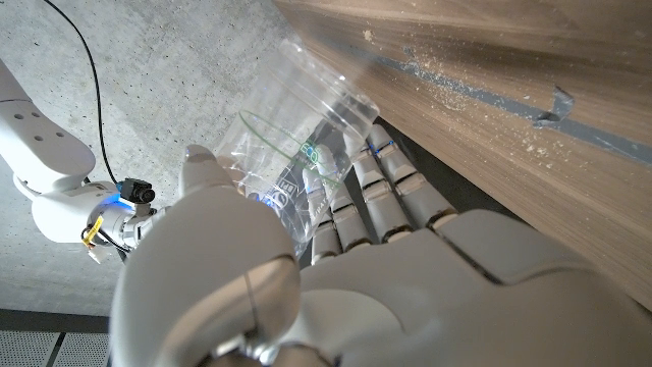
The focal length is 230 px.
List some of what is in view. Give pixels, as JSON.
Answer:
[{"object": "cup", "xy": [293, 153]}]

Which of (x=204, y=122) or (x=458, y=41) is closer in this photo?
(x=458, y=41)

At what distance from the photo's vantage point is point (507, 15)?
14.7cm

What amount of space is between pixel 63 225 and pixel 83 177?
66mm

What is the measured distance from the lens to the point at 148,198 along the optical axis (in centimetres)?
32.7

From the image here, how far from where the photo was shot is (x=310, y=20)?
519 mm

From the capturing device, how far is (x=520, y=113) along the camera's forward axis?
0.663 ft

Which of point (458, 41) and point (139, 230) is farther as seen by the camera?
point (139, 230)

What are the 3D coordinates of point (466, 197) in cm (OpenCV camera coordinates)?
(29.7, 1.5, 46.5)

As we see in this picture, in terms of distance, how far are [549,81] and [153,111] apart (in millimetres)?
966

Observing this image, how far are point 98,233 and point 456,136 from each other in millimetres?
527

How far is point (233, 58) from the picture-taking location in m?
0.767

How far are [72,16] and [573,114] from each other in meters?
1.005

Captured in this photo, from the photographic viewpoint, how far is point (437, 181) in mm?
521

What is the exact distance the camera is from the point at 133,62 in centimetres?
68.5

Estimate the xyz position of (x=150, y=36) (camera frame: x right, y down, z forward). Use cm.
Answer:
(-50.2, -41.3, 66.6)

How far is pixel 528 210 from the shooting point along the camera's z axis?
339mm

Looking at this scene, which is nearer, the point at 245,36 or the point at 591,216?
the point at 591,216
